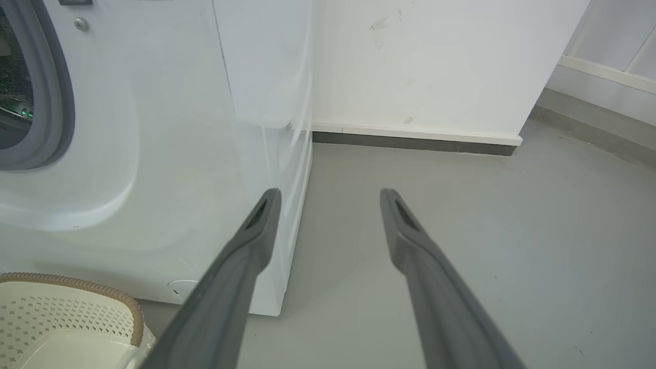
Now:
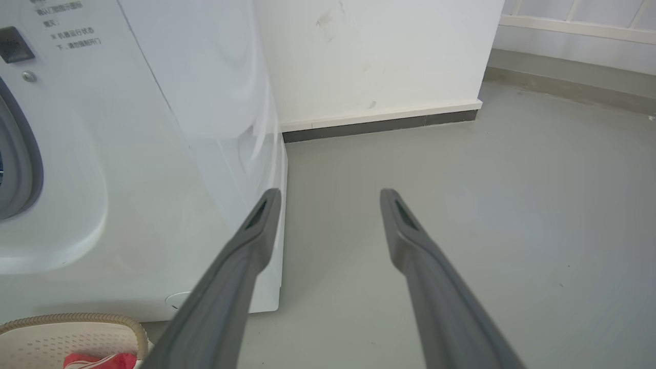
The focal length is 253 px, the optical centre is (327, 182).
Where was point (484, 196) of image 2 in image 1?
[511, 238]
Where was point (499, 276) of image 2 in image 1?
[516, 328]
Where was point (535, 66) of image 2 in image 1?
[581, 112]
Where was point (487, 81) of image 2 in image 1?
[530, 118]
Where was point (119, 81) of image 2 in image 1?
[181, 49]
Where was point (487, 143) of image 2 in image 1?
[521, 183]
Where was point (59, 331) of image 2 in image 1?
[55, 293]
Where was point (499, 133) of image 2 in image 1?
[535, 175]
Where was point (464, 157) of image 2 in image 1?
[495, 192]
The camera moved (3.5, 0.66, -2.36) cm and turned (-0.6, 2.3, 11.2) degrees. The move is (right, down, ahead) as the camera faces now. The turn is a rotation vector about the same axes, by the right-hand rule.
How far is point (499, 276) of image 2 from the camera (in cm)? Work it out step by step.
In image 1: (516, 328)
Lens distortion: too large to triangulate
Estimated depth ~ 48.7 cm
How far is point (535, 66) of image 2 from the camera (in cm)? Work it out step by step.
In image 1: (581, 112)
Lens distortion: too large to triangulate
Estimated depth ~ 108.3 cm
